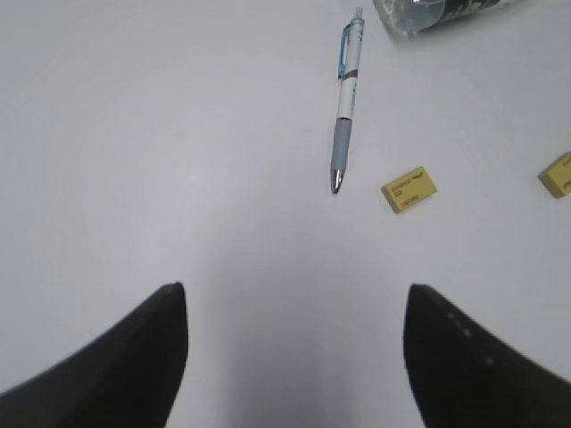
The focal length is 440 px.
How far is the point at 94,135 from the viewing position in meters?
0.299

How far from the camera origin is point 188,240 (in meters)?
0.292

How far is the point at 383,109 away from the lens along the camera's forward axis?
0.325 m

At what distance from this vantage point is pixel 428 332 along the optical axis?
10.2 cm

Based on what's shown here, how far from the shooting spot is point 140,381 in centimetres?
8.8

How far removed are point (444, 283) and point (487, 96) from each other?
0.146 metres

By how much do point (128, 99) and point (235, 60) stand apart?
0.266 feet

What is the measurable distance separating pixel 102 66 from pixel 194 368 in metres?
0.214

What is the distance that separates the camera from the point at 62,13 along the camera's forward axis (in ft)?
1.030

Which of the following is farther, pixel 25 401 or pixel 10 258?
pixel 10 258

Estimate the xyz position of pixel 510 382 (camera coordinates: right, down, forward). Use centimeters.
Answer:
(3.7, 3.1, 7.3)

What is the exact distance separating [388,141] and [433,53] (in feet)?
0.264

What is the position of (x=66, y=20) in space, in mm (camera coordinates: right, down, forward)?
(-155, -124, 313)

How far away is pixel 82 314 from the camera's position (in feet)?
0.906

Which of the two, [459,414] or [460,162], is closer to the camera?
[459,414]

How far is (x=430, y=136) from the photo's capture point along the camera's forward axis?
325 mm
